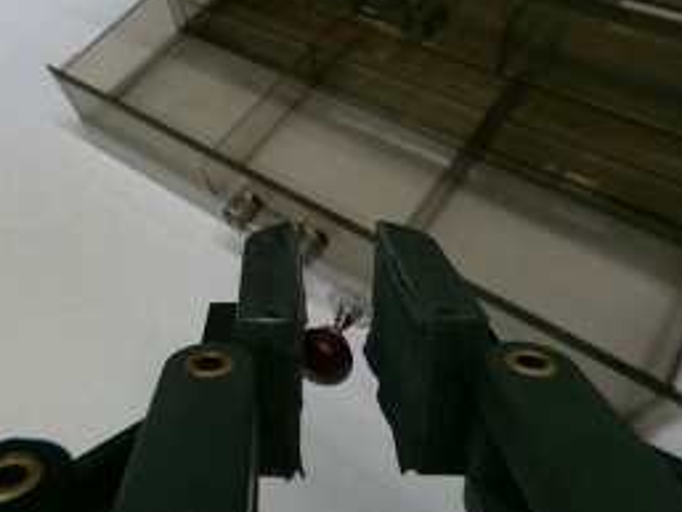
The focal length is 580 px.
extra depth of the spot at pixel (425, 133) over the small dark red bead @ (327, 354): 122 mm.
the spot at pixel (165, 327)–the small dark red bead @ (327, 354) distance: 103 mm.
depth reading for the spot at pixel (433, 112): 210 mm.
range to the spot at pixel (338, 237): 169 mm.
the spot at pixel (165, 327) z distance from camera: 180 mm.
